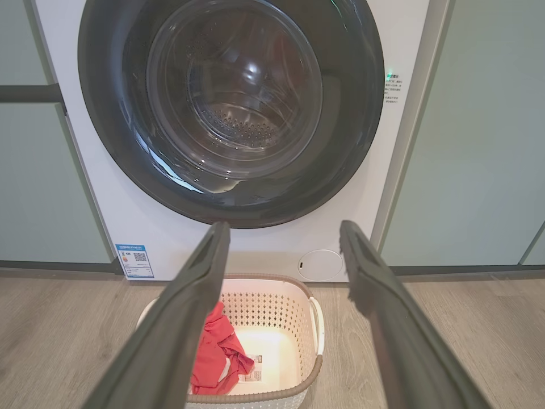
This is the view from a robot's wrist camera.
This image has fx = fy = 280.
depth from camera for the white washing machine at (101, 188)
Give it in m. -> 0.586 m.
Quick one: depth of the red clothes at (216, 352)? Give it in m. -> 0.507 m.
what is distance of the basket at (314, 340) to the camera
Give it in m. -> 0.478 m.
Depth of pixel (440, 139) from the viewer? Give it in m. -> 0.518 m.
